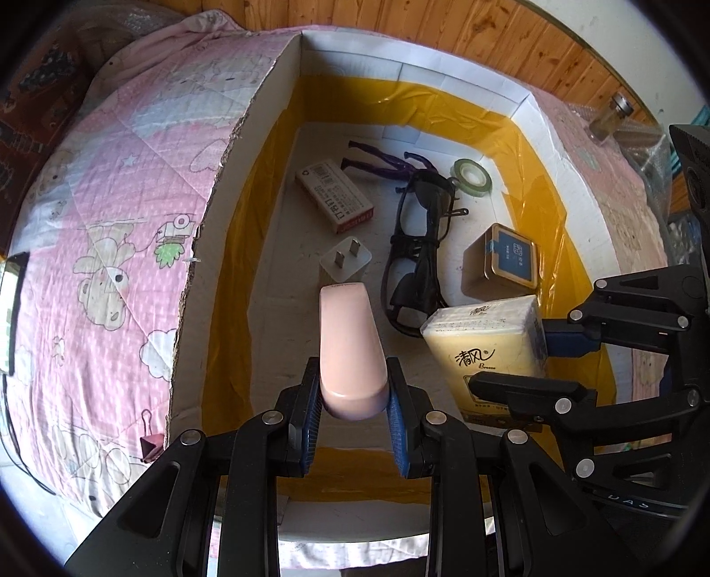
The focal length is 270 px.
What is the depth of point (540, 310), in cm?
18.8
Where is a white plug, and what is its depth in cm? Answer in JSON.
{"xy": [346, 262], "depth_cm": 17.2}
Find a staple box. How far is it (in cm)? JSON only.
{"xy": [335, 195], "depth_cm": 21.6}
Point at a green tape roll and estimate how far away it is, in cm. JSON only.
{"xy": [471, 173], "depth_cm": 25.9}
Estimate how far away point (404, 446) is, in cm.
7.1
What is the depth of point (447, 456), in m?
0.06
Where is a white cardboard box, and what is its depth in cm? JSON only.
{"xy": [249, 147], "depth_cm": 11.1}
